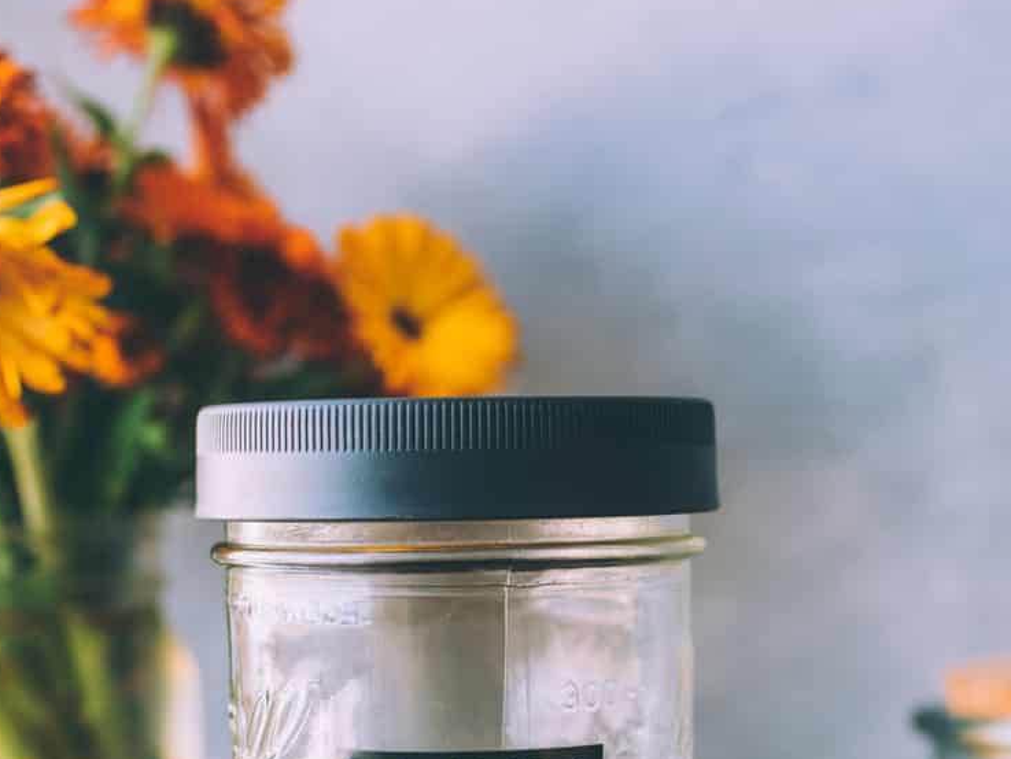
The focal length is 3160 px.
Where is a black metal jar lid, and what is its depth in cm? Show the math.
Location: (461, 459)
Endpoints: (202, 463), (716, 454)
Size in the image = √((716 − 202)² + (463 − 454)²) = 514 px
Real size ≈ 8.8 cm
Depth = focal length × real size ÷ size in the image = 3160 × 8.8 ÷ 514 = 54.1 cm
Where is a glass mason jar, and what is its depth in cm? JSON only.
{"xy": [465, 755], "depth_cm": 55.7}
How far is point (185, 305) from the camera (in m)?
0.73
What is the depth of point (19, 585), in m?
0.74
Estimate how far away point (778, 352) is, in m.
0.82
